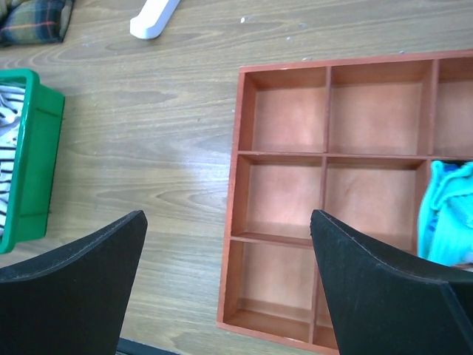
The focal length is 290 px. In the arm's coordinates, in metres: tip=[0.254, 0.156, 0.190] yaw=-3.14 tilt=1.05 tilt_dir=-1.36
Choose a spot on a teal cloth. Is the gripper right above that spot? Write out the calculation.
Teal cloth: at (446, 214)
Where the gripper would land: (289, 218)
Error right in the image ≈ 0.127 m
Error up in the image ≈ 0.001 m
Image right, in the arm's axes = (cos(yaw), sin(yaw)) = (cos(-3.14), sin(-3.14)) = (-1.000, -0.002)
Image up, in the arm's axes = (-sin(yaw), cos(yaw)) = (0.002, -1.000)
Move = error right × image right + error up × image up = 0.127 × (-1.000, -0.002) + 0.001 × (0.002, -1.000) = (-0.127, -0.001) m
Goal = tip + move = (0.254, 0.156) + (-0.127, -0.001) = (0.127, 0.155) m
Length of the move = √((-0.127)² + (-0.001)²) = 0.127 m
Lined up (within 0.02 m)? 0.127 ≥ 0.02, so no
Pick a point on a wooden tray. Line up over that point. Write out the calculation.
Wooden tray: at (341, 137)
Where the gripper would land: (289, 218)
Error right in the image ≈ 0.058 m
Error up in the image ≈ 0.083 m
Image right, in the arm's axes = (cos(yaw), sin(yaw)) = (cos(-3.14), sin(-3.14)) = (-1.000, -0.002)
Image up, in the arm's axes = (-sin(yaw), cos(yaw)) = (0.002, -1.000)
Move = error right × image right + error up × image up = 0.058 × (-1.000, -0.002) + 0.083 × (0.002, -1.000) = (-0.058, -0.083) m
Goal = tip + move = (0.254, 0.156) + (-0.058, -0.083) = (0.196, 0.073) m
Length of the move = √((-0.058)² + (-0.083)²) = 0.101 m
Lined up already (within 0.02 m)? 0.101 ≥ 0.02, so no
